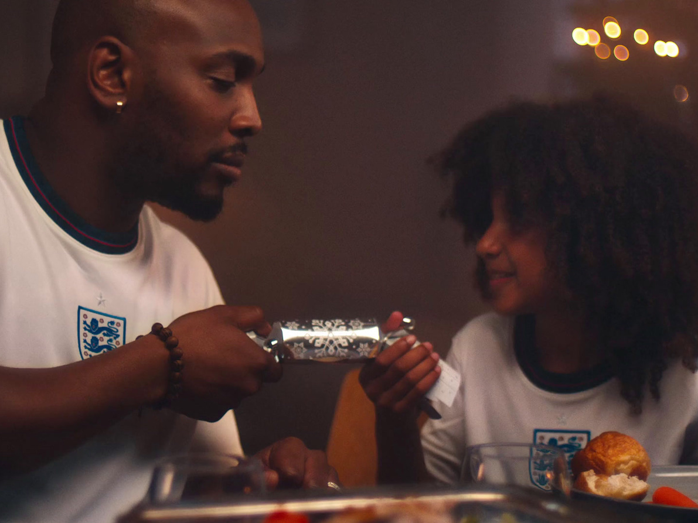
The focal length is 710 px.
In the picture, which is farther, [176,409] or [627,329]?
[627,329]

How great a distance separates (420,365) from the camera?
0.95m

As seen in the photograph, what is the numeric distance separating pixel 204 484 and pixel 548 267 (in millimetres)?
813

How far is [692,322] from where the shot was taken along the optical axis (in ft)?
3.85

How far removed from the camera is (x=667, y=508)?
2.06 ft

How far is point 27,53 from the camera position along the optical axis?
118 centimetres

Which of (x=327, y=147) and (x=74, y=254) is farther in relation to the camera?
(x=327, y=147)

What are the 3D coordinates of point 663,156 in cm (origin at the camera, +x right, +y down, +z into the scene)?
(52, -17, 120)

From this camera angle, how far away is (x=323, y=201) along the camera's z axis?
4.35 feet

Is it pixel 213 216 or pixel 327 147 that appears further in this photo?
pixel 327 147

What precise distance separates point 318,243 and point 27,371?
67 cm

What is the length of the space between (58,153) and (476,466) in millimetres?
699

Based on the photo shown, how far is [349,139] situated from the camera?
134 centimetres

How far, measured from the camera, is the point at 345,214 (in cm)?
134

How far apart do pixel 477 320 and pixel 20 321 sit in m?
0.78

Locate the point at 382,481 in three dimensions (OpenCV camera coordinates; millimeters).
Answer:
(55, 361, 1170)

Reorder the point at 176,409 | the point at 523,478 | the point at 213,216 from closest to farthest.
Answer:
the point at 523,478 < the point at 176,409 < the point at 213,216

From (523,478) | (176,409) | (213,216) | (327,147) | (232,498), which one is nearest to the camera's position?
(232,498)

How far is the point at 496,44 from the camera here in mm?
1423

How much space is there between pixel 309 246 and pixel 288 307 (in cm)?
12

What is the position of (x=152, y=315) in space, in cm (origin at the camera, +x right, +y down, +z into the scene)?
(-29, 8, 104)

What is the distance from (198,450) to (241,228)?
0.41 m

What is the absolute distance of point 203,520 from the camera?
0.40 metres
